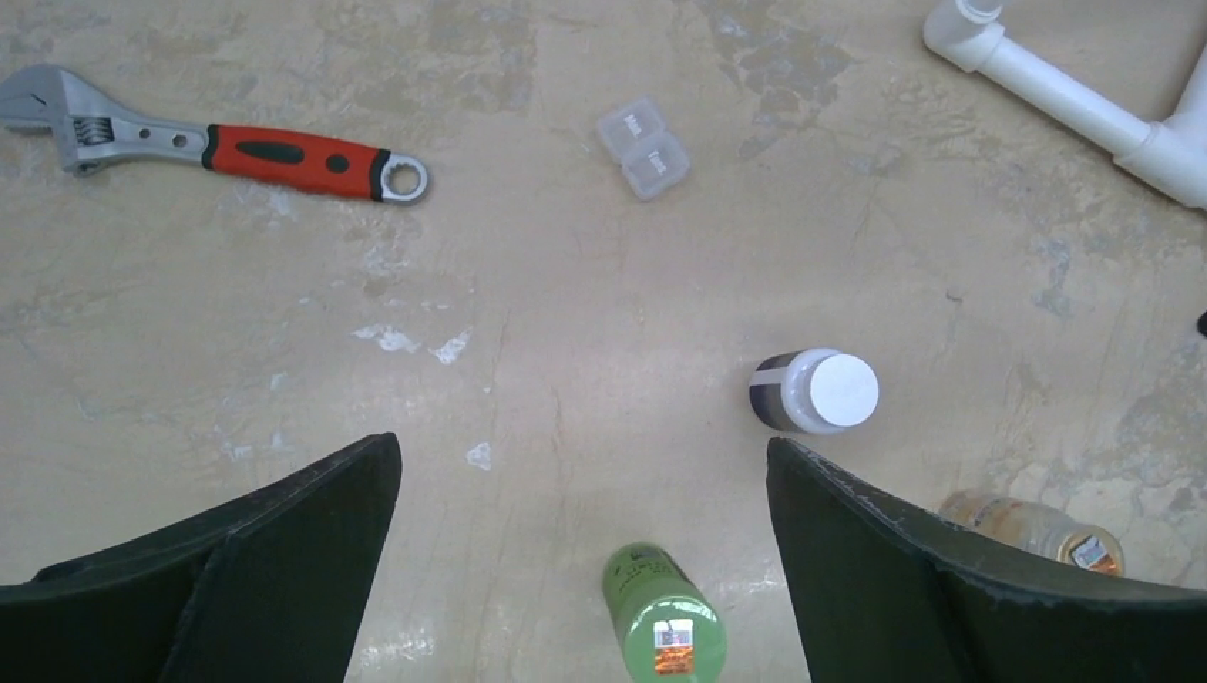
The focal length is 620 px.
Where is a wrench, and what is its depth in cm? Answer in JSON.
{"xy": [107, 134], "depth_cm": 37.1}
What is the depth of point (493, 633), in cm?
38.0
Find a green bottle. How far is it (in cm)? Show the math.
Location: (668, 625)
Opposite edges: (616, 631), (707, 601)
Span in the image = sqrt((707 - 616)^2 + (631 - 601)^2) = 96 px
Physical span ≈ 4.6 cm
Depth = focal length * physical span / span in the image = 620 * 4.6 / 96 = 29.7 cm
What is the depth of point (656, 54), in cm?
42.7
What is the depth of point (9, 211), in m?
0.372
